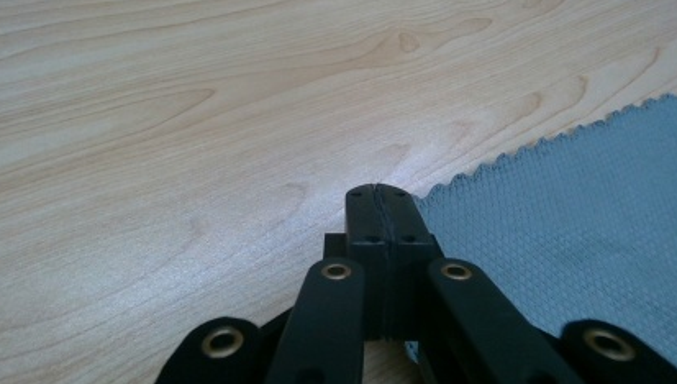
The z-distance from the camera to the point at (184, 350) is 2 in.
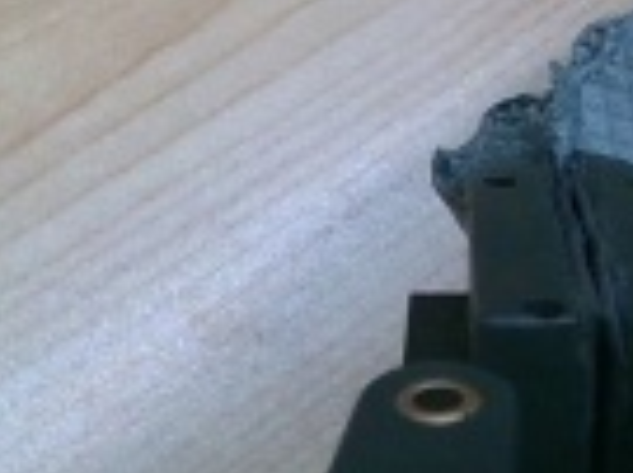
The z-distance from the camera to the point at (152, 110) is 6 in.
